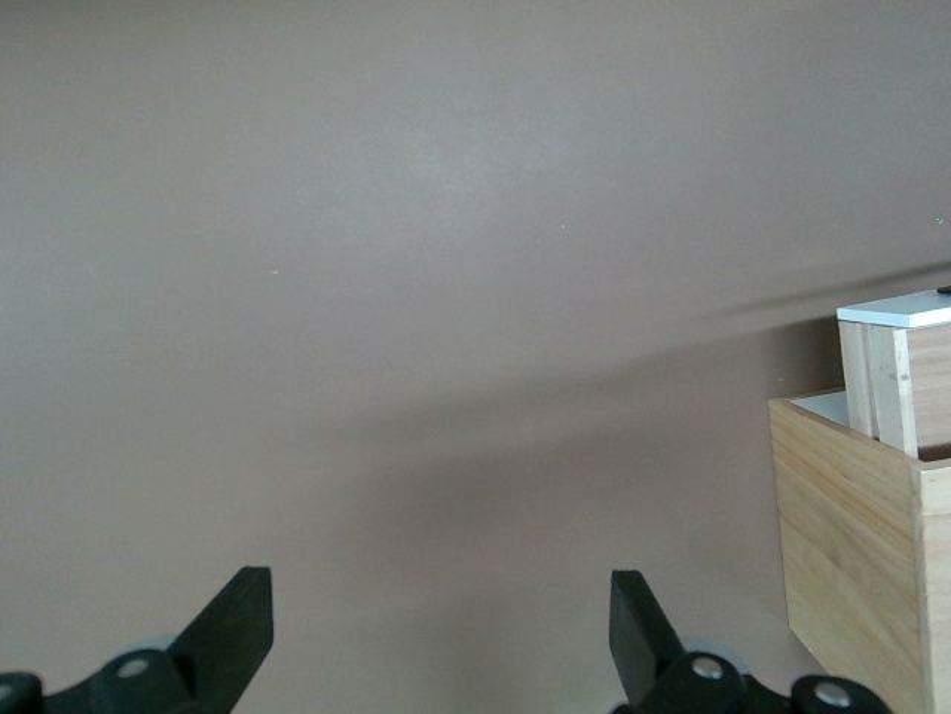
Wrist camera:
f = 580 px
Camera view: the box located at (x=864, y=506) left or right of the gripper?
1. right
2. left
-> 1
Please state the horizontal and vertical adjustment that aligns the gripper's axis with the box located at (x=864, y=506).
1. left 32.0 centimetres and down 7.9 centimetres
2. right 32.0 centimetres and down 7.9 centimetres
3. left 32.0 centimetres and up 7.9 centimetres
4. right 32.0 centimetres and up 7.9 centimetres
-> 2
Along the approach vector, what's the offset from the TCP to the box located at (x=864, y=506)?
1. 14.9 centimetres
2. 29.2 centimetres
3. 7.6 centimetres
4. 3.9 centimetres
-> 2
